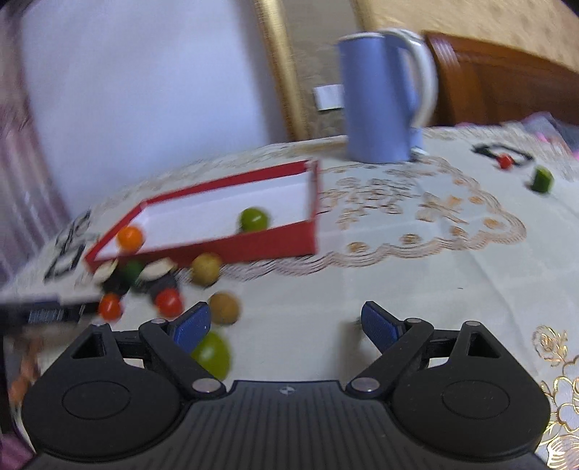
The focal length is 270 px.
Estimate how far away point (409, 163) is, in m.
0.397
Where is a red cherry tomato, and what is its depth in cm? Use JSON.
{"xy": [167, 300], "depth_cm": 20.5}
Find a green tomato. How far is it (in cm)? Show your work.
Position in the image: (254, 219)
Edge pixels: (239, 220), (268, 218)
Span in pixels = √((268 - 239)² + (220 - 218)²) = 29 px
True span ≈ 3.1 cm
Depth = focal length · true span / span in pixels = 270 · 3.1 / 29 = 28.9 cm
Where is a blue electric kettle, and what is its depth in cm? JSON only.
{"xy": [387, 113], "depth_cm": 37.8}
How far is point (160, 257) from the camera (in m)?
0.261
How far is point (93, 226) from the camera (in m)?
0.537
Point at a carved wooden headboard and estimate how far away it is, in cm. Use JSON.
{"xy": [487, 84], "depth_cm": 74.9}
